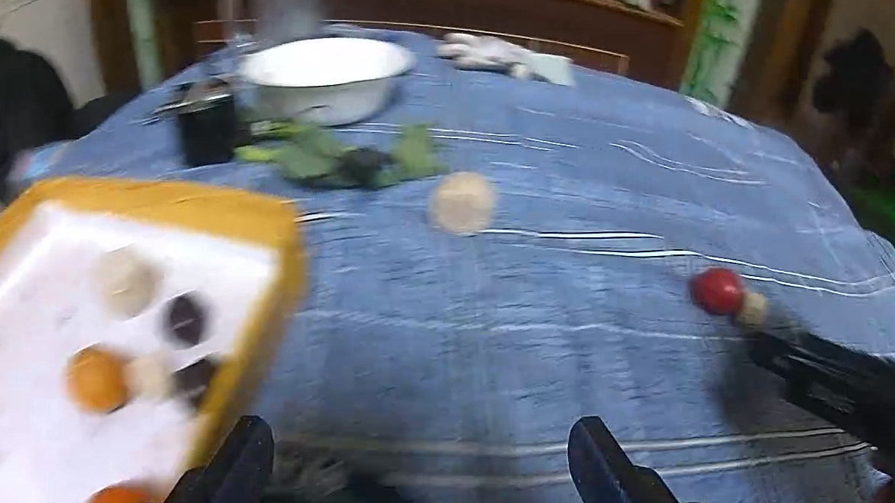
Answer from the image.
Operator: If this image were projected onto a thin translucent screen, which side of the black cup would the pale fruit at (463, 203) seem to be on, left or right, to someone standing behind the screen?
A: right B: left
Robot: B
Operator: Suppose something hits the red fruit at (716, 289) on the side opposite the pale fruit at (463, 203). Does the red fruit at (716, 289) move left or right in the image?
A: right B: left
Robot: B
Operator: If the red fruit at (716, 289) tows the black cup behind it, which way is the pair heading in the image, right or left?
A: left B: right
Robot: B
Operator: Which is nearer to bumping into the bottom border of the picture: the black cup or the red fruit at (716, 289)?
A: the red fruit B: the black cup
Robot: A
